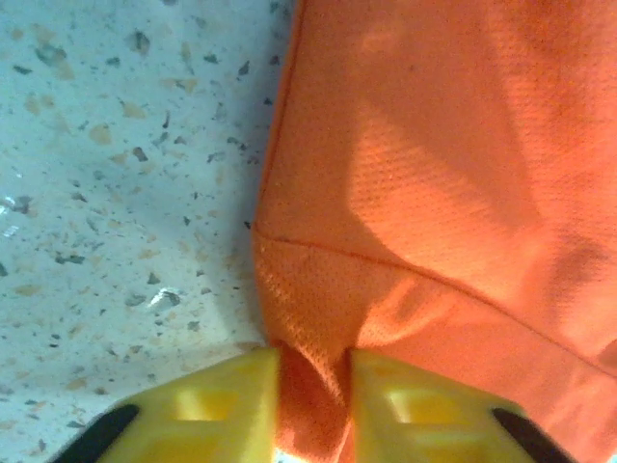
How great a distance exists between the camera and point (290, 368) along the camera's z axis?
0.09 meters

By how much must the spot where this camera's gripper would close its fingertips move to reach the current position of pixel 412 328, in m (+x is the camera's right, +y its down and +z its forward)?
(0.026, -0.008, 0.007)

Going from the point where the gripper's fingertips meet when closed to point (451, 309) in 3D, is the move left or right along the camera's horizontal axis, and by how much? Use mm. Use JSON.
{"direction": "right", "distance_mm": 39}

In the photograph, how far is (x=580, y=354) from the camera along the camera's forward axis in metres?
0.14

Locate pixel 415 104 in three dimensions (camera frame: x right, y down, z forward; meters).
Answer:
(0.023, -0.027, 0.081)

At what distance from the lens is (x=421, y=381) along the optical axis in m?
0.07

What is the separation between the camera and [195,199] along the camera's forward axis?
7.9 centimetres

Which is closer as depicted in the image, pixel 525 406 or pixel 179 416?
pixel 179 416

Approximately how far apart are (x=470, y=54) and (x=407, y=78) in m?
0.02

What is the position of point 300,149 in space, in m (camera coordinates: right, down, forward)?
(-0.002, -0.017, 0.078)

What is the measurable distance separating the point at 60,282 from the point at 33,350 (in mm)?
18

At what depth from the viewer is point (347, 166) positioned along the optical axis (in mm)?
81

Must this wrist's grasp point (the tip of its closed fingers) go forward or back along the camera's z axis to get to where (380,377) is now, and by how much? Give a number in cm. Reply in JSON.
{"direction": "back", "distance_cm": 1.9}

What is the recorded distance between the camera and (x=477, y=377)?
0.12 meters

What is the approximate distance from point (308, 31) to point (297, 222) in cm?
3.8

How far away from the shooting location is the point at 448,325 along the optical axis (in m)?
0.11

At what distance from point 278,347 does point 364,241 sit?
1.29 inches

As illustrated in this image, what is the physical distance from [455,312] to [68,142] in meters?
0.10

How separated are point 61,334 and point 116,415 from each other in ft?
0.10

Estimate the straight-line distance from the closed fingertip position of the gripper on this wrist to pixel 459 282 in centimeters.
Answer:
4.6

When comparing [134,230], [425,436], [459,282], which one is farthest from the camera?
[459,282]

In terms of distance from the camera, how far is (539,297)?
121mm

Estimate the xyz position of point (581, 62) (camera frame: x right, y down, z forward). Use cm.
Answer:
(6.6, -4.1, 8.9)

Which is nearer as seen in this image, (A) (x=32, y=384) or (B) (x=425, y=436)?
(B) (x=425, y=436)

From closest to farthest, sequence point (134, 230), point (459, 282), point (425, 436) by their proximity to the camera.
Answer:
point (425, 436), point (134, 230), point (459, 282)

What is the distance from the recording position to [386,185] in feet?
0.28
